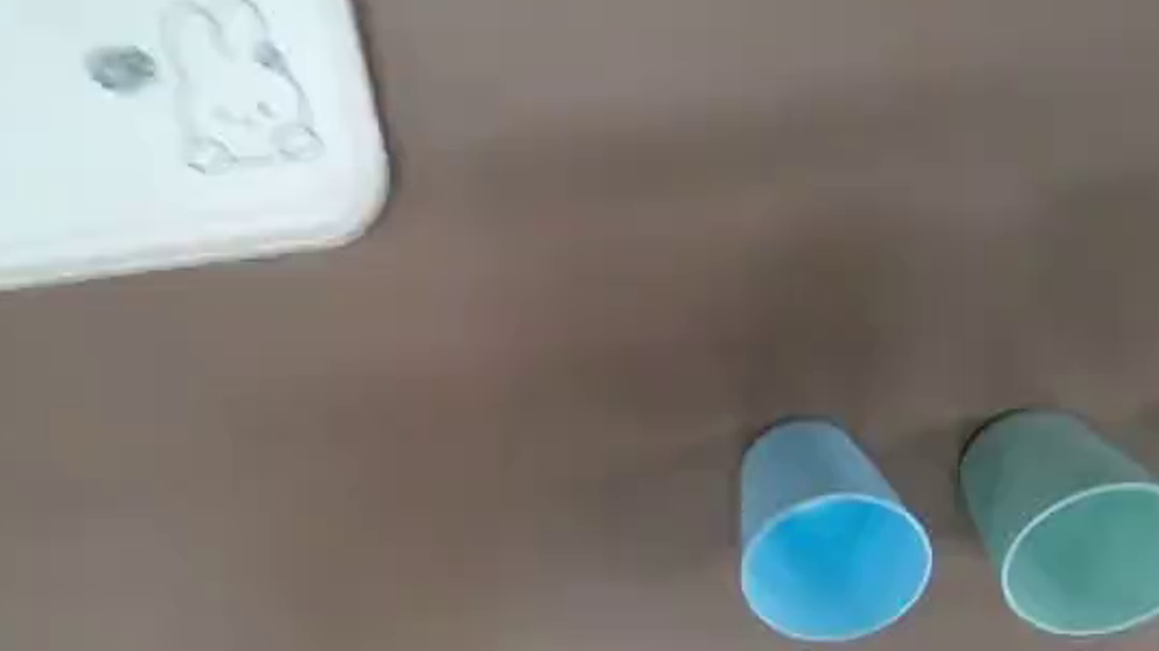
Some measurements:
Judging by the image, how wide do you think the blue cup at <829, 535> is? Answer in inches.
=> Around 2.9 in across.
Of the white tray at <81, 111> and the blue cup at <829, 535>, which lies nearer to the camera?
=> That's the white tray.
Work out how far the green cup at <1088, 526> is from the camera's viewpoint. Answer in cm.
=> Close to 37.6 cm.
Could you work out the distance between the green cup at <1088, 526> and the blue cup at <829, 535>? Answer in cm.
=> Approximately 11.2 cm.
